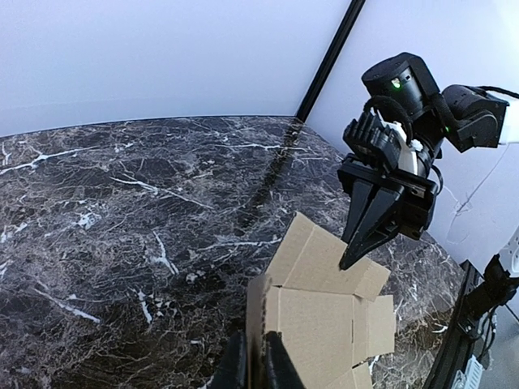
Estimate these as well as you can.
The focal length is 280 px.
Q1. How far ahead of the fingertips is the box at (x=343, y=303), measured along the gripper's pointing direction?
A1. Roughly 5.2 inches ahead of the tips.

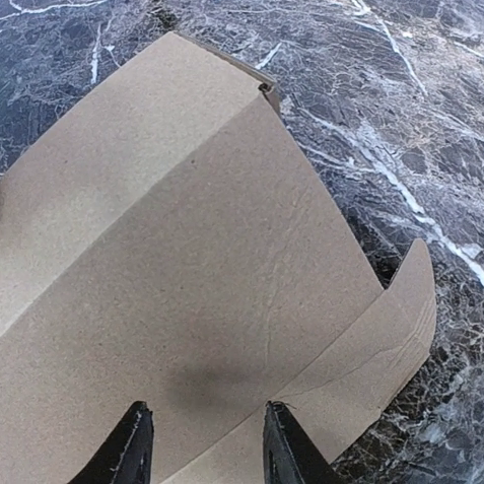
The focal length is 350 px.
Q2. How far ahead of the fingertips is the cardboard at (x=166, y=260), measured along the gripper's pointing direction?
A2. Roughly 0.8 inches ahead of the tips.

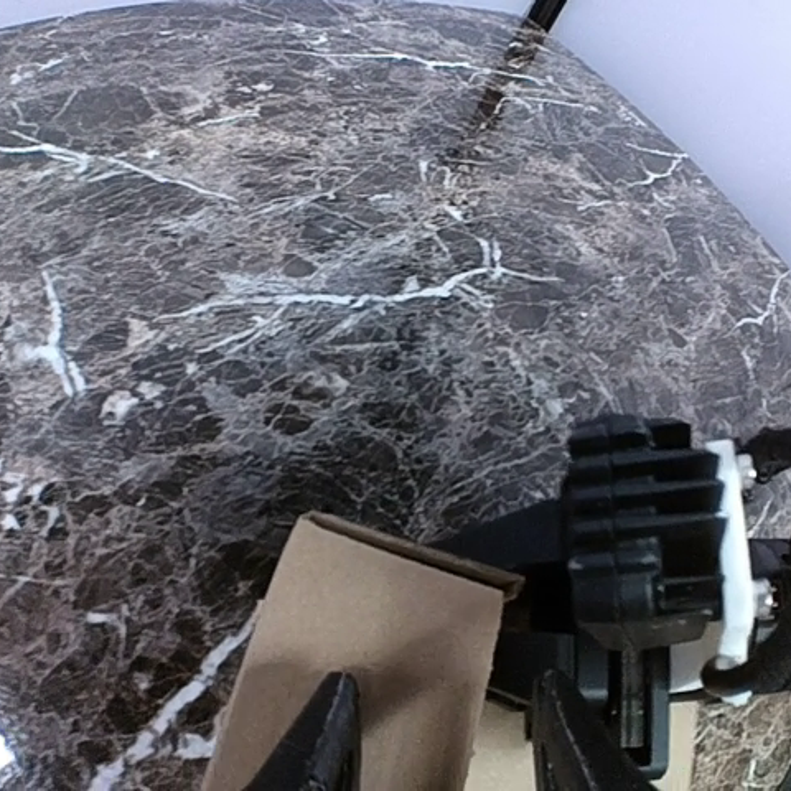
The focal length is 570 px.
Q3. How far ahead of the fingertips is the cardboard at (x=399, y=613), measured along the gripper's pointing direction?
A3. Roughly 0.8 inches ahead of the tips.

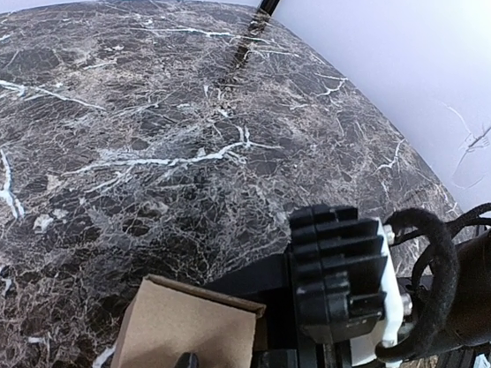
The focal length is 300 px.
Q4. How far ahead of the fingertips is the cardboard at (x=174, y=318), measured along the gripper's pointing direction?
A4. Roughly 0.7 inches ahead of the tips.

